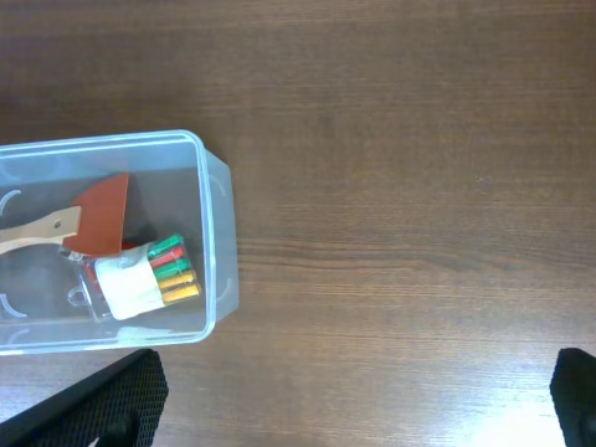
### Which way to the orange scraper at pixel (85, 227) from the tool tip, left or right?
left

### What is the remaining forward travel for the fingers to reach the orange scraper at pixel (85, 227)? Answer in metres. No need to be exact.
0.31

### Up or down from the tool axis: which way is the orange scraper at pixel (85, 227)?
down

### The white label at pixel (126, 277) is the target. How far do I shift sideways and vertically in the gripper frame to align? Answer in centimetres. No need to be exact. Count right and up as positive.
[-23, -15]

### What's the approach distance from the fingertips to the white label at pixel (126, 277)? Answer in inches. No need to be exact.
11

